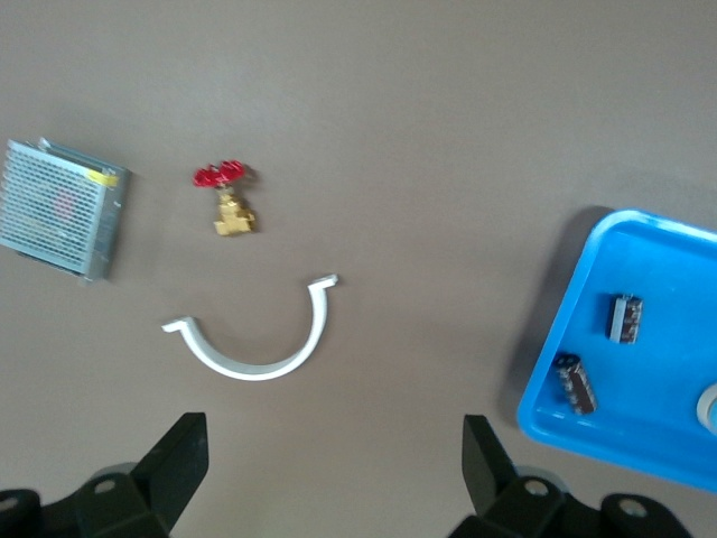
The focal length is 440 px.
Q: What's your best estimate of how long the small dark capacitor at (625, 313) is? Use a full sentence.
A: Tip to tip, the small dark capacitor at (625, 313) measures about 4.8 cm.
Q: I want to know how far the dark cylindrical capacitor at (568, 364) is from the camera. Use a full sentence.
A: The camera is separated from the dark cylindrical capacitor at (568, 364) by 46.1 cm.
